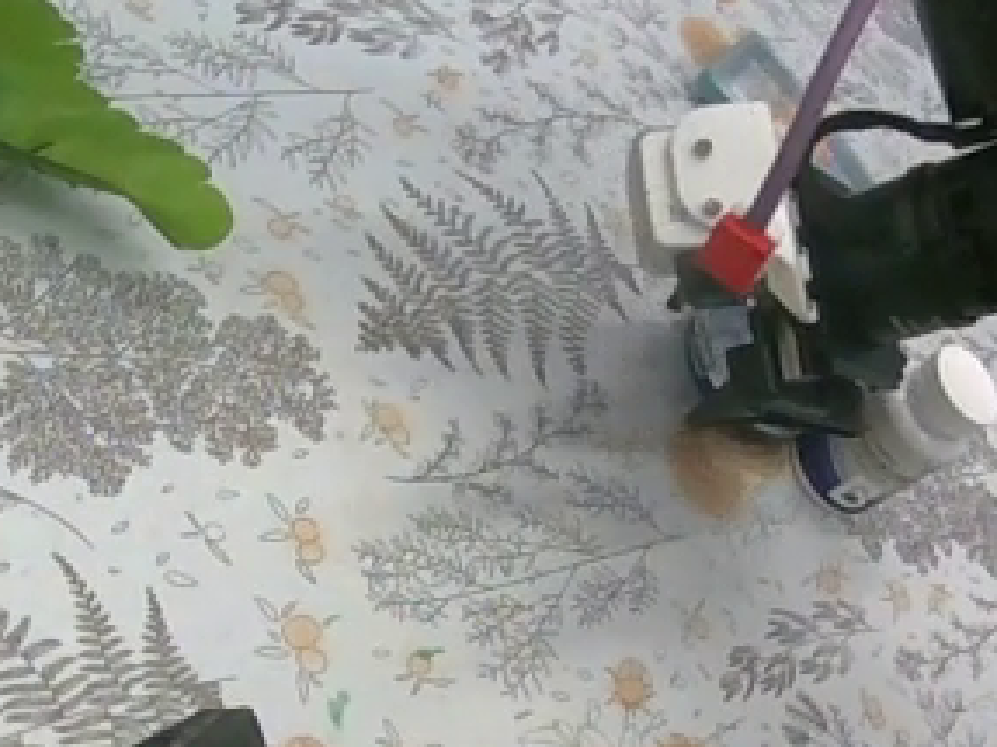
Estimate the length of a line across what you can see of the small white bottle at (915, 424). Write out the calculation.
True size ≈ 9.1 cm
Edge pixels: (814, 493), (987, 377)
Apparent size = √((987 - 814)² + (493 - 377)²) = 208 px
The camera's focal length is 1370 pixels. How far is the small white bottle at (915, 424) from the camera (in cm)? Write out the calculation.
Depth = focal length × true size / apparent size = 1370 × 9.1 / 208 = 59.9 cm
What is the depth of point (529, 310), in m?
0.56
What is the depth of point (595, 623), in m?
0.52
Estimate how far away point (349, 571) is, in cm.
45.6
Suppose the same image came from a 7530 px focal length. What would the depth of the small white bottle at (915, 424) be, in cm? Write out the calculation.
Depth = focal length × true size / apparent size = 7530 × 9.1 / 208 = 329.4 cm
